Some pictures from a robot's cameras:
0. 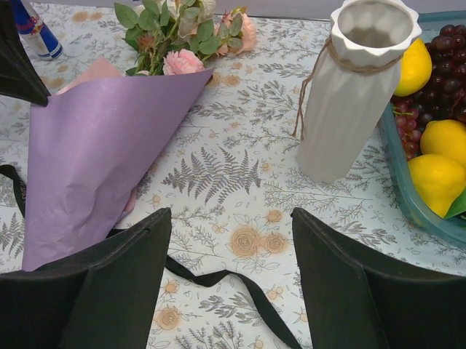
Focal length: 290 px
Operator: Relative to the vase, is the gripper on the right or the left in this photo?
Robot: left
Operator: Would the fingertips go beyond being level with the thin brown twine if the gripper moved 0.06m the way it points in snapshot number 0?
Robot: no
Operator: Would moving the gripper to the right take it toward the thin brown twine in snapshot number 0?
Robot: yes
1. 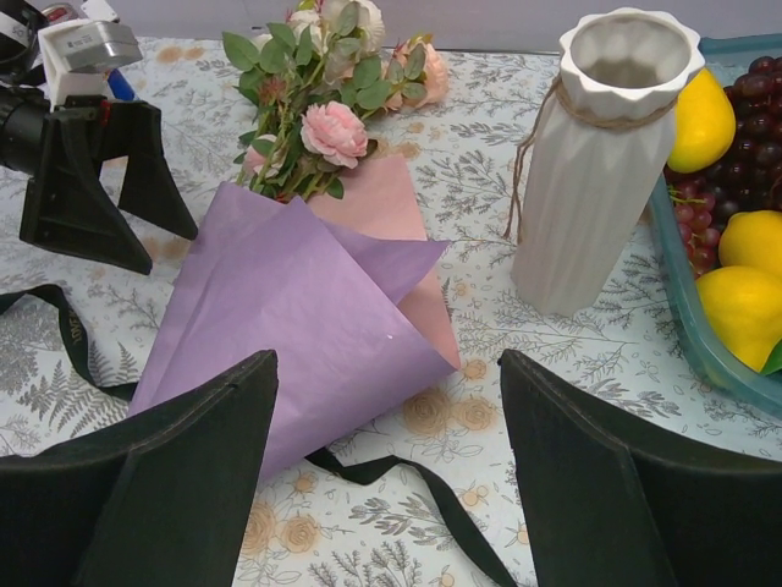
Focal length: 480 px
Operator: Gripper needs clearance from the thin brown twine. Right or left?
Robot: left
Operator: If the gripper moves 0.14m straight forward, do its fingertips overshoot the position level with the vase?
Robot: no
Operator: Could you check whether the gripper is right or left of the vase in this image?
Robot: left
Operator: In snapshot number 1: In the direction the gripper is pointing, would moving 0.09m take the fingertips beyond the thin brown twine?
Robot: no
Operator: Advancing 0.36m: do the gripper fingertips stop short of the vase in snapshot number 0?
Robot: no
